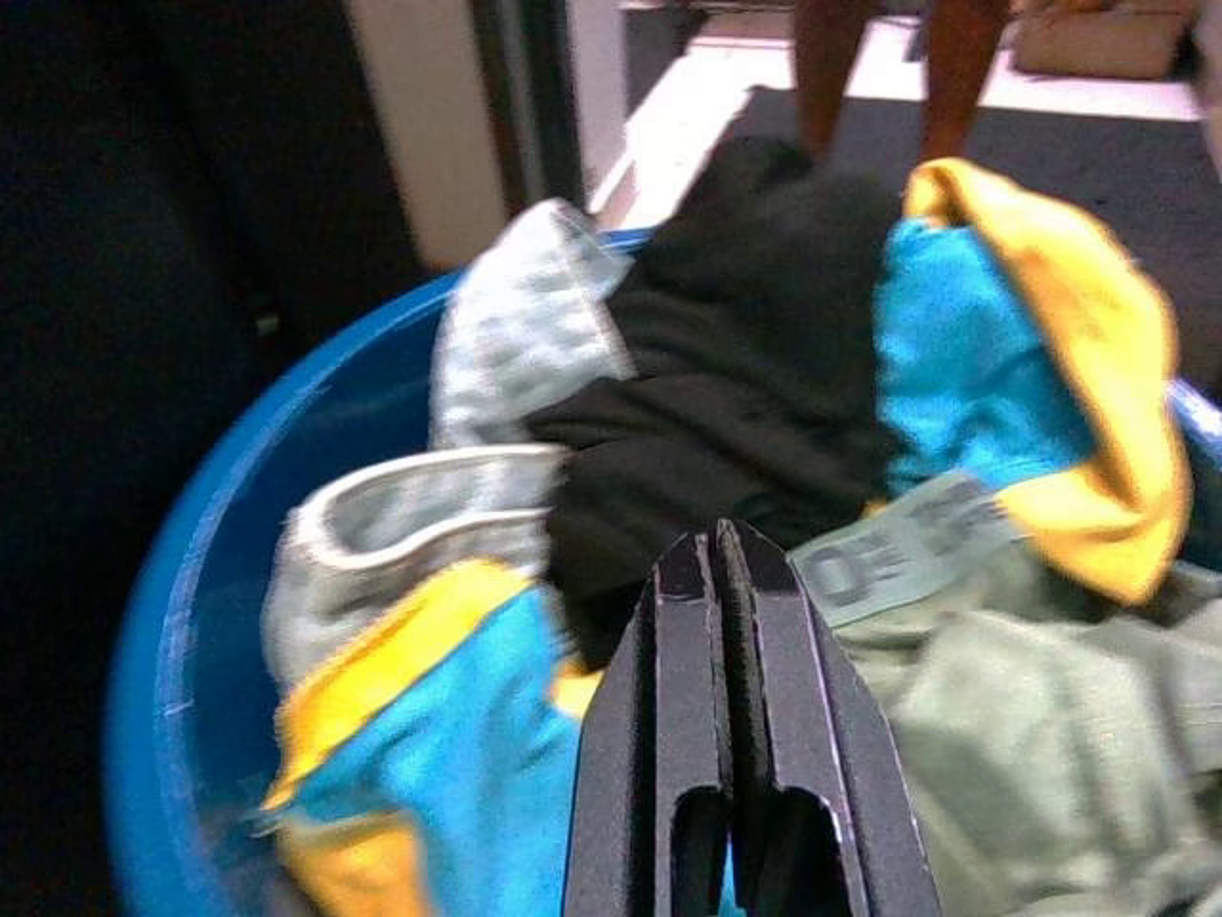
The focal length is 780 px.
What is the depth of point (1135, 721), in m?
0.17
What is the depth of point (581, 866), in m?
0.06
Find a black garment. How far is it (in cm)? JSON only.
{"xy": [766, 363], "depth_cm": 26.7}
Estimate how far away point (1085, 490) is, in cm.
23.6
